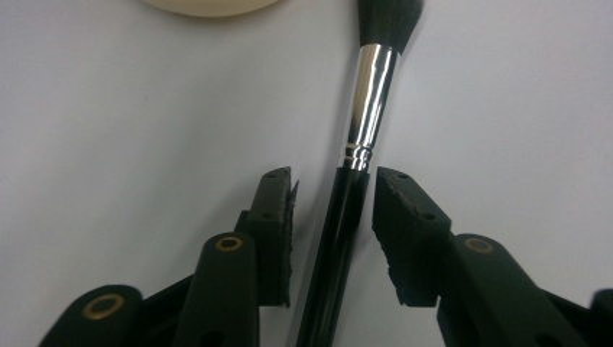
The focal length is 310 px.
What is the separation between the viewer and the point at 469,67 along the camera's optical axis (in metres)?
0.126

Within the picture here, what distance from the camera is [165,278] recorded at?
0.374 feet

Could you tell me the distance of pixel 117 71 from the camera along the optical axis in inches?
4.84

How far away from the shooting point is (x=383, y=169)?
95mm

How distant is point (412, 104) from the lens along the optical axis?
0.124 metres

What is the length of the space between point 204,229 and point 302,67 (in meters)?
0.073

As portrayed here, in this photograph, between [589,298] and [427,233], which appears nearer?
[427,233]

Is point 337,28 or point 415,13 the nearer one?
point 415,13

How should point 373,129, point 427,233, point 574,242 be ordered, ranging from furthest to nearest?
point 574,242
point 373,129
point 427,233

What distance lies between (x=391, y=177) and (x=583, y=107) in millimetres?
97

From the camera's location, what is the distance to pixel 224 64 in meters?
0.124

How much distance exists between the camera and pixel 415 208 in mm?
74

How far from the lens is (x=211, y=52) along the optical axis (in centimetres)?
12.4

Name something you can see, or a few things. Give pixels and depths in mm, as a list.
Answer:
- makeup brush [365,101]: 98 mm

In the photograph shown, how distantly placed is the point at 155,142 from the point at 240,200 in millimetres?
40

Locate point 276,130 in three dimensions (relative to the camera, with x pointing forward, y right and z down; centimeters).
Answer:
(12.1, -1.1, -1.7)

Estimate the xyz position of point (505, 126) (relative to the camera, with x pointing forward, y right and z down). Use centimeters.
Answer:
(12.3, 7.9, -1.9)
